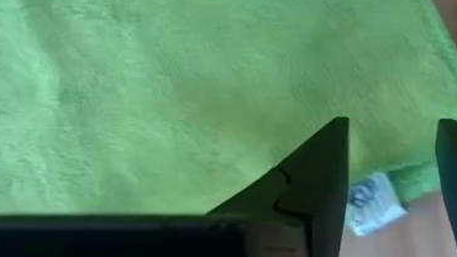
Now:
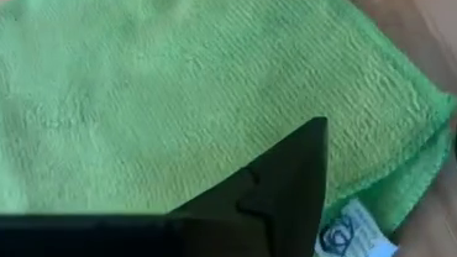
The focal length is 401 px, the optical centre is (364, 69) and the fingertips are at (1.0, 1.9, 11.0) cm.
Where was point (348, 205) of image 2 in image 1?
[374, 174]
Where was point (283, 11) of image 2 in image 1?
out of view
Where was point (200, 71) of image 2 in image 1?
[248, 3]
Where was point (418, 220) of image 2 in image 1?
[430, 198]
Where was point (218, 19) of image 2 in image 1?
out of view
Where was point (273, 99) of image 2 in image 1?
[321, 58]
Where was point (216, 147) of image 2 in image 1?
[257, 87]
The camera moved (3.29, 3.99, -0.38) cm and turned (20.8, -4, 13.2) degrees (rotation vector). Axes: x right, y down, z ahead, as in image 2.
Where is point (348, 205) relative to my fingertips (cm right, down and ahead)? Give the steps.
Match in image 1: (374, 174)
Lens distortion: small
Without the rotation = (374, 174) rotated by (-20.8, 4, -13.2) degrees = (454, 345)
Shift in y = 345 - 205 = 140 px
Pixels from centre = 345 - 69 = 276 px
Depth = (focal length × move down - pixels from centre × move ahead) / shift = (401 × 3.99 - 276 × (-0.38)) / 140 = (1599.99 - (-104.88)) / 140 = 1704.87 / 140 = 12.2 cm
Right of the camera = (x - centre x) × depth / focal length = (348 - 364) × 12.2 / 401 = -0.5 cm
Down from the camera = (y - centre y) × depth / focal length = (205 - 69) × 12.2 / 401 = 4.1 cm
From the fingertips = (right, down, depth) - fingertips = (-0.5, 4.1, 12.2) - (1.0, 1.9, 11.0) = (-1.5, 2.2, 1.2) cm
Would the fingertips close on that exact spot? no
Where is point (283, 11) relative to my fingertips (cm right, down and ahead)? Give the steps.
Match in image 1: out of view, so can't triangulate
Depth by eye ≈ 15.3 cm
Right of the camera = (x - centre x) × depth / focal length = (283 - 364) × 15.3 / 401 = -3.1 cm
Down from the camera = (y - centre y) × depth / focal length = (11 - 69) × 15.3 / 401 = -2.2 cm
From the fingertips = (right, down, depth) - fingertips = (-3.1, -2.2, 15.3) - (1.0, 1.9, 11.0) = (-4.1, -4.1, 4.3) cm
Would the fingertips close on that exact spot? no
